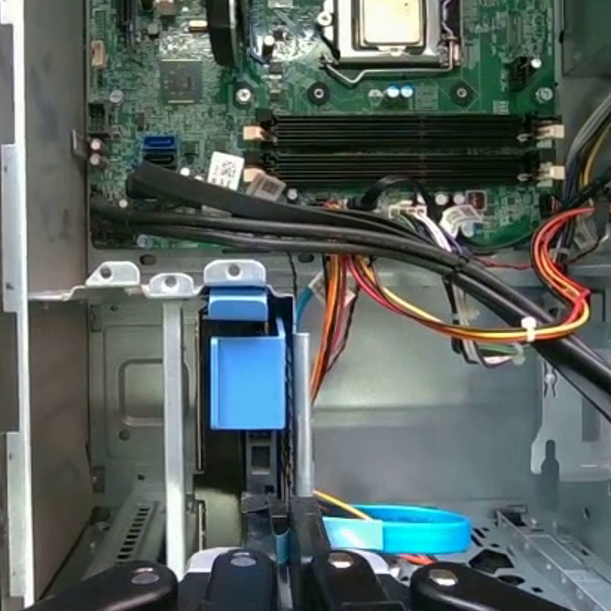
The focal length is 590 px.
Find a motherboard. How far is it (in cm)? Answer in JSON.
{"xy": [290, 63], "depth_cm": 30.6}
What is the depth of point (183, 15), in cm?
30.5
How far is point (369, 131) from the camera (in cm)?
29.9
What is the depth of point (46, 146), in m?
0.244
